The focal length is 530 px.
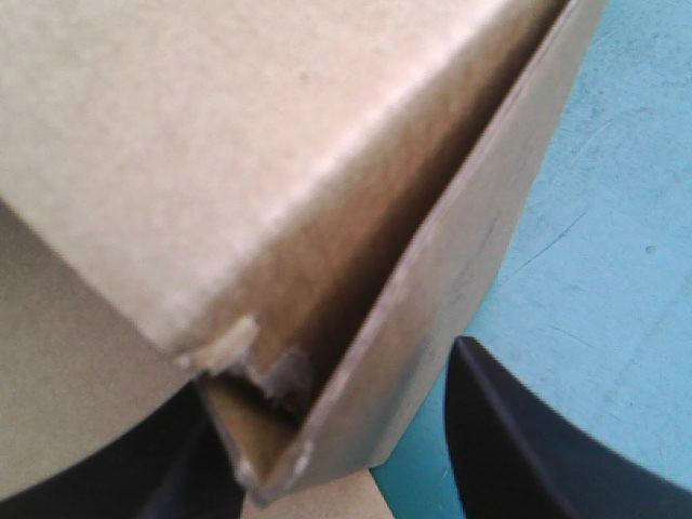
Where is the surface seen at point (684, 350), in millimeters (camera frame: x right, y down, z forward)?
(143, 49, 227)

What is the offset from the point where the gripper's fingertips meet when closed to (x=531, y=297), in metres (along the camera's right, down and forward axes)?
(0.083, -0.003, 0.120)

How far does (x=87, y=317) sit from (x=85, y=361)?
2.1cm

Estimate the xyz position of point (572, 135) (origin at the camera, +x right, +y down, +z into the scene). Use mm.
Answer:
(114, -50, 270)

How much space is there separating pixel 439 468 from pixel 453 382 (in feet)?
0.424

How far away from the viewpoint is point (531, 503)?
2.77 inches

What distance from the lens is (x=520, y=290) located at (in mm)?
244

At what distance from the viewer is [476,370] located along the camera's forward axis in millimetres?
100

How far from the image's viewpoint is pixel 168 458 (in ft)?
0.238

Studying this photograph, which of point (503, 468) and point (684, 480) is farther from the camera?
point (684, 480)

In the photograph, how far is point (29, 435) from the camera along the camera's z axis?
0.237 meters

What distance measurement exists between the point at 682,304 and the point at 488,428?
0.189 meters

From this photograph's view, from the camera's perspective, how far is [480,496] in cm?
9.6

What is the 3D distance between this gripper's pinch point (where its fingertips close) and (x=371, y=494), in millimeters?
122

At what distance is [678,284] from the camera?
0.779ft

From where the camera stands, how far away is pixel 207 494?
8.0 cm

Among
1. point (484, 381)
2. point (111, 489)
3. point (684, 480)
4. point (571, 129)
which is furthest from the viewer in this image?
point (571, 129)

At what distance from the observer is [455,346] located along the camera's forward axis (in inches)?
4.41

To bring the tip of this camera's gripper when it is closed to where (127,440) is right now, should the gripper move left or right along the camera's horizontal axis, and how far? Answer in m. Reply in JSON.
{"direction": "left", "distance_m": 0.033}

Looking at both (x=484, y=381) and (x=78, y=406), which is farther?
(x=78, y=406)

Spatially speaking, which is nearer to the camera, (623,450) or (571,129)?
(623,450)

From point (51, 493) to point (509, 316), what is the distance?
0.682ft

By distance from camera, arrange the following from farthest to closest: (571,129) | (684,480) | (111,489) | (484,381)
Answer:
(571,129) → (684,480) → (484,381) → (111,489)

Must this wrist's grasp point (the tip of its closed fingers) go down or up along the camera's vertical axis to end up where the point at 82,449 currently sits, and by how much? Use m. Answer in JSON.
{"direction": "down", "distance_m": 0.061}

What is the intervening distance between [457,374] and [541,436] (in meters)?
0.028

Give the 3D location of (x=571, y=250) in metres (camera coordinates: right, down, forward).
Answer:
(0.105, 0.007, 0.249)
